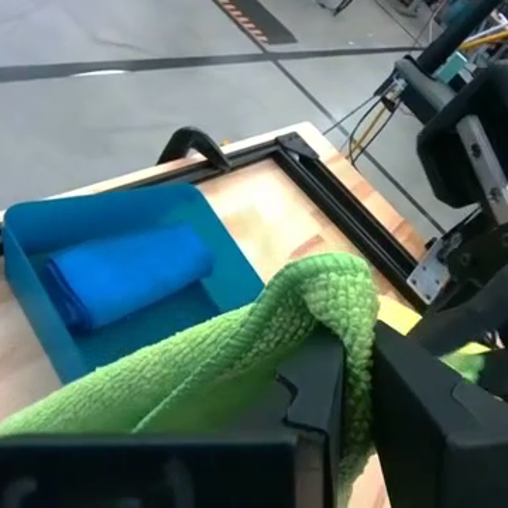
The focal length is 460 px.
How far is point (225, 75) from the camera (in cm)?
245.2
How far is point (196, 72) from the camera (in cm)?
229.6
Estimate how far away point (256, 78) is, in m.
2.628
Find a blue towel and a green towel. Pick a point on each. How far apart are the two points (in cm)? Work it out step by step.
Blue towel: pixel (131, 268), depth ~ 40.3 cm
Green towel: pixel (333, 305), depth ~ 9.1 cm
Gap in the image plane ~ 16.3 cm
Depth gap = 40.3 - 9.1 = 31.2 cm
Total distance = sqrt(gap in the image plane**2 + depth gap**2) = sqrt(16.3**2 + 31.2**2) = 35.2 cm
